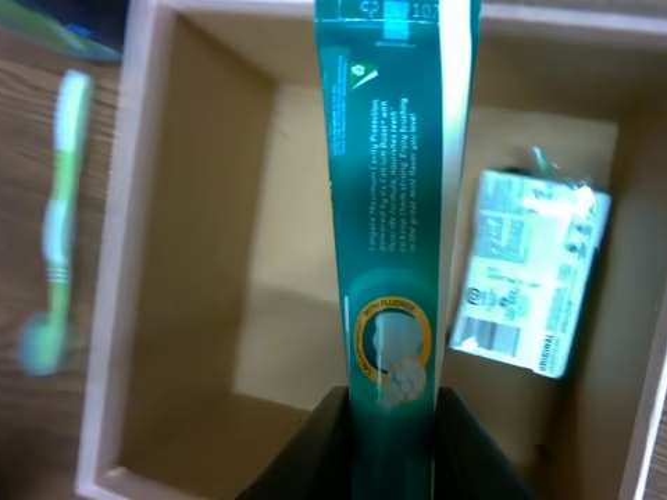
Suppose a half-photo thumbnail must exclude the small wrapped packet seen at (530, 278). Which half, right or left, should it show?
Options: left | right
left
In a mirror-image copy of this picture, where would the teal toothpaste tube be relative to the small wrapped packet seen at (530, 278): right or left?
Options: left | right
right
Suppose the teal toothpaste tube and the small wrapped packet seen at (530, 278) traded spots. Would the teal toothpaste tube then be farther from the camera than the small wrapped packet seen at (530, 278)?
Options: yes | no
yes
If the camera fired its flash, would the teal toothpaste tube catch more of that light than the small wrapped packet seen at (530, 278)?
Options: yes | no
yes
